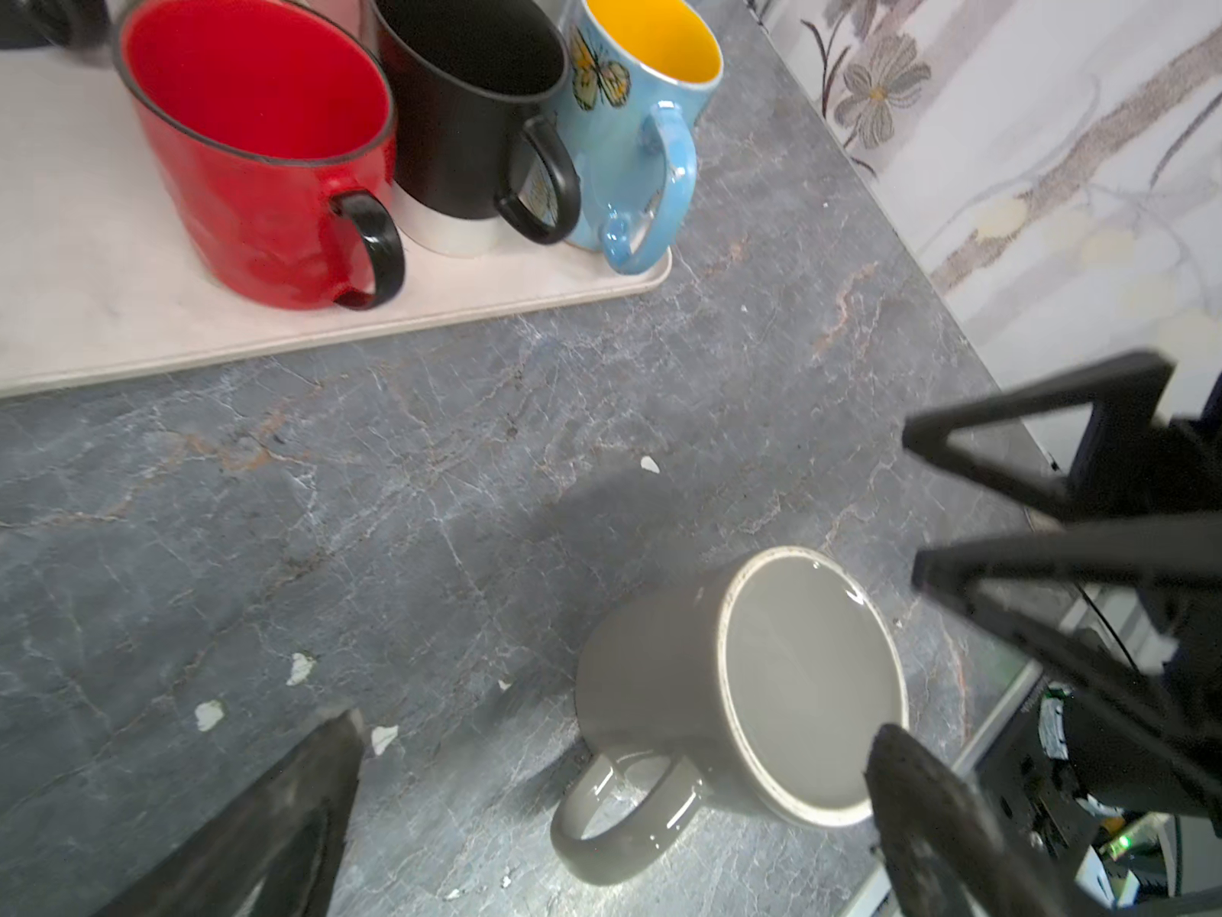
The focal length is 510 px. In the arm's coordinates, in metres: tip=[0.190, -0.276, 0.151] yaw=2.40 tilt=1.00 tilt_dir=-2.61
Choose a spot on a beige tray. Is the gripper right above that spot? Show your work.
Beige tray: pixel (39, 281)
Spot straight below the gripper: (464, 738)
Gap right in the image ≈ -0.190 m
Gap up in the image ≈ 0.159 m
Image right, in the arm's axes = (cos(yaw), sin(yaw)) = (cos(2.40), sin(2.40)) = (-0.737, 0.675)
Image up, in the arm's axes = (-sin(yaw), cos(yaw)) = (-0.675, -0.737)
Move = gap right × image right + gap up × image up = -0.190 × (-0.737, 0.675) + 0.159 × (-0.675, -0.737) = (0.033, -0.245) m
Goal = tip + move = (0.190, -0.276) + (0.033, -0.245) = (0.223, -0.521) m
Distance to move = √(0.033² + (-0.245)²) = 0.247 m
Lined up (within 0.02 m)? 0.247 ≥ 0.02, so no
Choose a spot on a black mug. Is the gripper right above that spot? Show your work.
Black mug: pixel (471, 59)
Spot straight below the gripper: (464, 738)
Gap right in the image ≈ -0.044 m
Gap up in the image ≈ 0.299 m
Image right, in the arm's axes = (cos(yaw), sin(yaw)) = (cos(2.40), sin(2.40)) = (-0.737, 0.675)
Image up, in the arm's axes = (-sin(yaw), cos(yaw)) = (-0.675, -0.737)
Move = gap right × image right + gap up × image up = -0.044 × (-0.737, 0.675) + 0.299 × (-0.675, -0.737) = (-0.169, -0.250) m
Goal = tip + move = (0.190, -0.276) + (-0.169, -0.250) = (0.021, -0.526) m
Distance to move = √((-0.169)² + (-0.250)²) = 0.302 m
Lined up (within 0.02 m)? 0.302 ≥ 0.02, so no
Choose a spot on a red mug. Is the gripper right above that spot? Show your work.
Red mug: pixel (263, 97)
Spot straight below the gripper: (464, 738)
Gap right in the image ≈ -0.126 m
Gap up in the image ≈ 0.238 m
Image right, in the arm's axes = (cos(yaw), sin(yaw)) = (cos(2.40), sin(2.40)) = (-0.737, 0.675)
Image up, in the arm's axes = (-sin(yaw), cos(yaw)) = (-0.675, -0.737)
Move = gap right × image right + gap up × image up = -0.126 × (-0.737, 0.675) + 0.238 × (-0.675, -0.737) = (-0.068, -0.260) m
Goal = tip + move = (0.190, -0.276) + (-0.068, -0.260) = (0.122, -0.536) m
Distance to move = √((-0.068)² + (-0.260)²) = 0.269 m
Lined up (within 0.02 m)? 0.269 ≥ 0.02, so no
